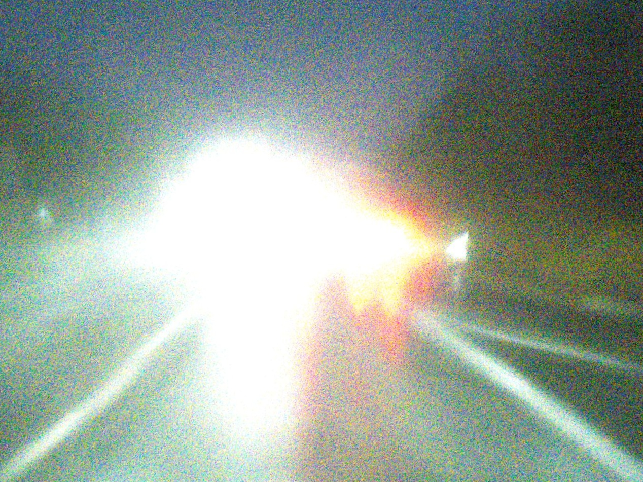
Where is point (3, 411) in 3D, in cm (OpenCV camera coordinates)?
(-234, 120, 608)

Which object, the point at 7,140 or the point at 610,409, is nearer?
the point at 610,409

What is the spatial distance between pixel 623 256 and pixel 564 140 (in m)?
10.7

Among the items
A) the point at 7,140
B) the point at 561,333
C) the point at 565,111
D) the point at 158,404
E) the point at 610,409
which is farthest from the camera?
the point at 565,111

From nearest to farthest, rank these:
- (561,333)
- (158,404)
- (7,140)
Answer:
(158,404)
(561,333)
(7,140)

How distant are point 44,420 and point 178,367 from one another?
207cm

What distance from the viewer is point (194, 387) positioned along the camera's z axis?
706cm

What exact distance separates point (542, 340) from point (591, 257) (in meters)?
18.0

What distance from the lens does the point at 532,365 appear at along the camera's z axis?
789 centimetres

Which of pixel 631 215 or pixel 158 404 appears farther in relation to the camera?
pixel 631 215

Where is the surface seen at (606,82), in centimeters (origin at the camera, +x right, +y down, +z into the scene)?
(1216, -647, 3475)

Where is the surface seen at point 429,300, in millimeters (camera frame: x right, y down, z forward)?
(1895, 999, 14438)

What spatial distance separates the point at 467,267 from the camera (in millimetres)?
32714

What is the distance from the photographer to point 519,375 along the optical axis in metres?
7.86

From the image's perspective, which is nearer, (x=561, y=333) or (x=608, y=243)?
(x=561, y=333)

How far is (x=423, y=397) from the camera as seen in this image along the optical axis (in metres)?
6.60

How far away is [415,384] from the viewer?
7.37m

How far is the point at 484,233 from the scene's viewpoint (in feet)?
108

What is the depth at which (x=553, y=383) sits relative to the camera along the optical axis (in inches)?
286

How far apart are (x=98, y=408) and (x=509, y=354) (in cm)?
434

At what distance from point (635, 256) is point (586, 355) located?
1638 cm

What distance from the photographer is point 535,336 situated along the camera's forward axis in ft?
36.2

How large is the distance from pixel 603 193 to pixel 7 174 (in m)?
23.2
